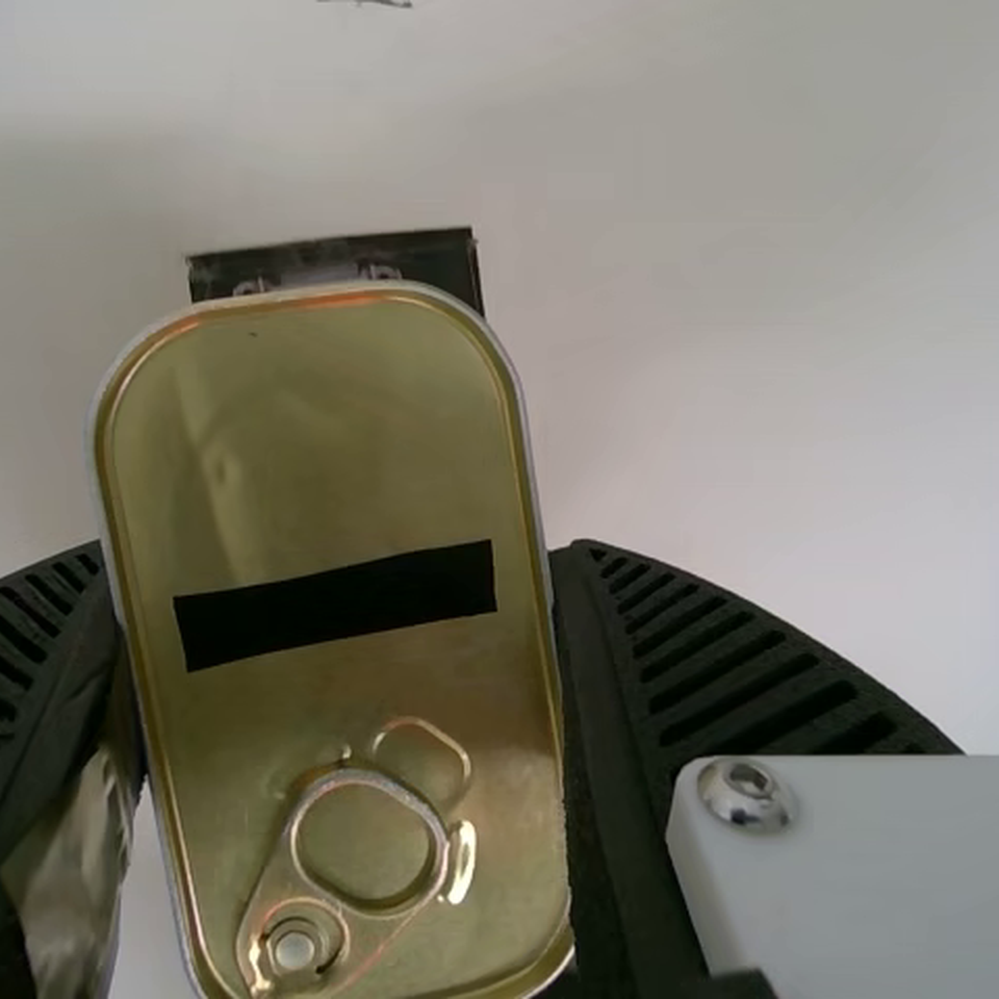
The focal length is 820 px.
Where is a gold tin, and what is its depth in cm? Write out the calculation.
Location: (315, 452)
Edges: (136, 683), (548, 622)
Size in the image = √((548 − 136)² + (683 − 622)²) = 416 px
True size ≈ 5.4 cm
Distance = focal length × true size / size in the image = 820 × 5.4 / 416 = 10.6 cm
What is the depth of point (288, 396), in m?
0.104
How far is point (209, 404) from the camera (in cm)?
10.2
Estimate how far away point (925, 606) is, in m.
0.235
